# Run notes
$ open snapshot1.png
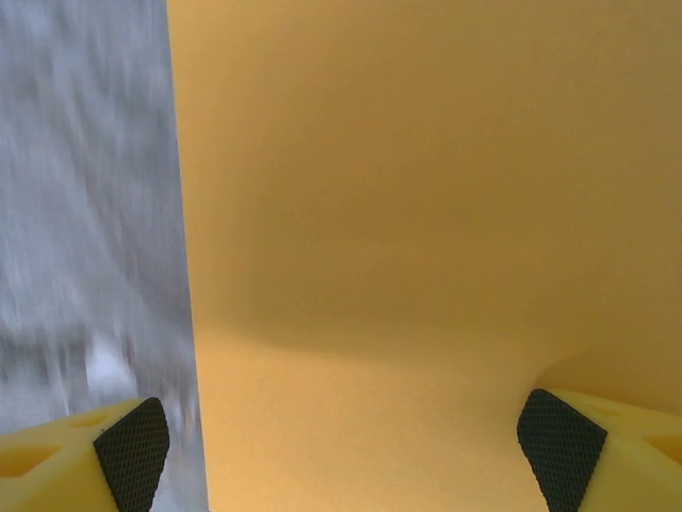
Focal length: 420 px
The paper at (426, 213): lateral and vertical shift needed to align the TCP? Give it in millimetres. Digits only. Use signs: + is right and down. +18, -41
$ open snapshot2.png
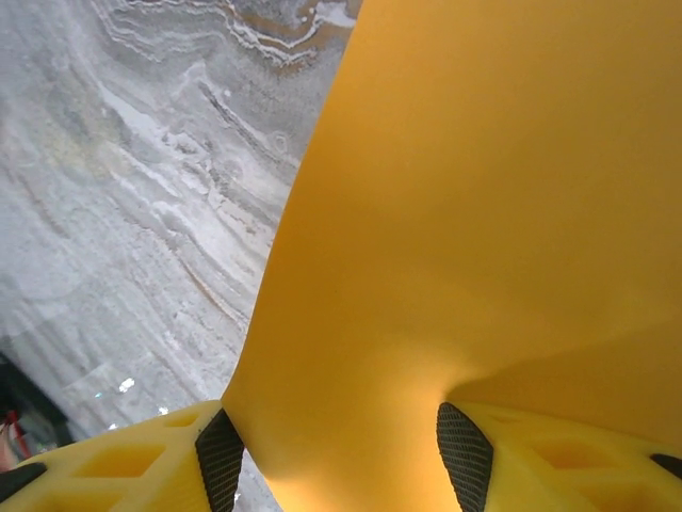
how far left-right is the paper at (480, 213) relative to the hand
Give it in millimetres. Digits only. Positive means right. +21
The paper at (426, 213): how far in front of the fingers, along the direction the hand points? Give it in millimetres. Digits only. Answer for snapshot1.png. 17
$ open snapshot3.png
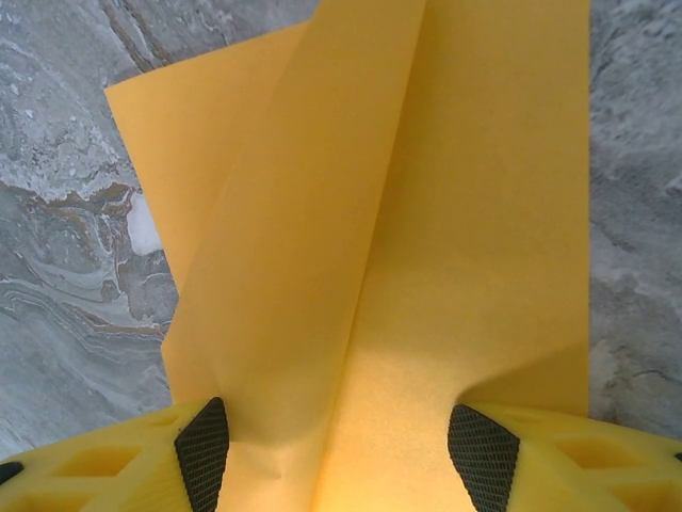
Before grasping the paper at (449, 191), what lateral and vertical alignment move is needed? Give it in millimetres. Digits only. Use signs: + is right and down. +18, -51
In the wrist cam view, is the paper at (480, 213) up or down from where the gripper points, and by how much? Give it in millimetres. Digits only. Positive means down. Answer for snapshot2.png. -49
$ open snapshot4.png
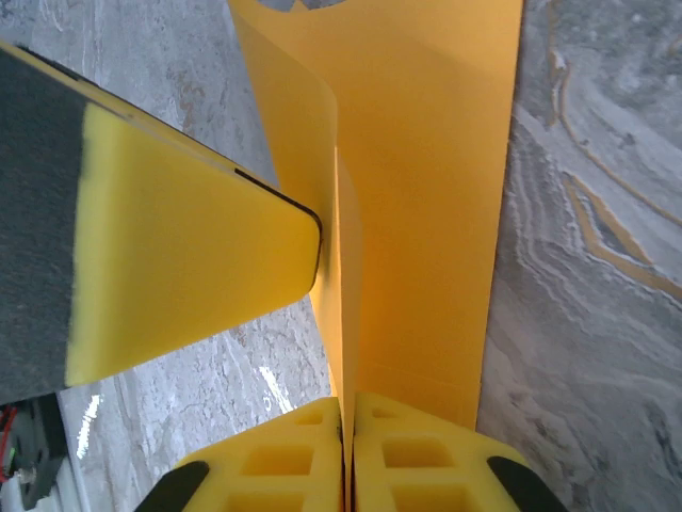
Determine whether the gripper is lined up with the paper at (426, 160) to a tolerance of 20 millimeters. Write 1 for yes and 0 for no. 0
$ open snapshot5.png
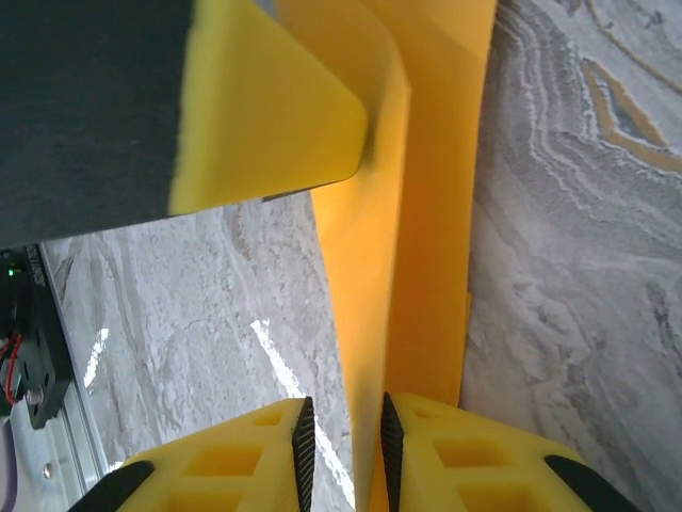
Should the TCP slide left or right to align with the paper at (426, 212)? right
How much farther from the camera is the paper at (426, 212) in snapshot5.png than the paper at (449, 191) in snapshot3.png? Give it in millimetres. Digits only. 22
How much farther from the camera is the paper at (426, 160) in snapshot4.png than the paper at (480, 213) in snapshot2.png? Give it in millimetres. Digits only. 30
